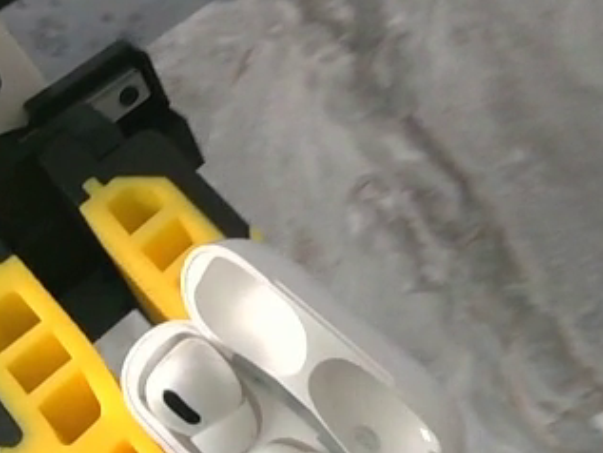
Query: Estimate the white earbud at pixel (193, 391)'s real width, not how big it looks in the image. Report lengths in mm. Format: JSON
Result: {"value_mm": 14}
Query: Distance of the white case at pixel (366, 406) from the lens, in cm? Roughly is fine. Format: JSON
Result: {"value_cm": 13}
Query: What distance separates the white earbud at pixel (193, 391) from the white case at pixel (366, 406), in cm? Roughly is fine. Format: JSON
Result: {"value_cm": 3}
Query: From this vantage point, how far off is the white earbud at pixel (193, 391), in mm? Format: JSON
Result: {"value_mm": 130}
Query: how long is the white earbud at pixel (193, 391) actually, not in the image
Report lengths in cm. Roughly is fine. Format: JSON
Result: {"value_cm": 2}
